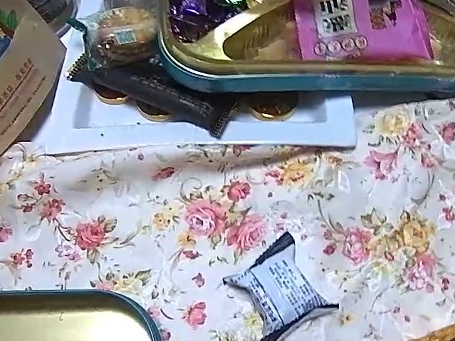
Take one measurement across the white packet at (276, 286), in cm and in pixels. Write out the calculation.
Physical size ≈ 4.9 cm
Opposite edges: (259, 257), (299, 324)
Size in the image = sqrt((299 - 259)^2 + (324 - 257)^2) = 78 px
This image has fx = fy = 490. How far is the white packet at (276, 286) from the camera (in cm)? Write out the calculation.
Depth = focal length * physical size / size in the image = 490 * 4.9 / 78 = 30.8 cm
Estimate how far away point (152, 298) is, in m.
0.32
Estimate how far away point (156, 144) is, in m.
0.33
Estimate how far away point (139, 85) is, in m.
0.35
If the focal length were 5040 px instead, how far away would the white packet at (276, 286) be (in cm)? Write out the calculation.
Depth = focal length * physical size / size in the image = 5040 * 4.9 / 78 = 316.6 cm
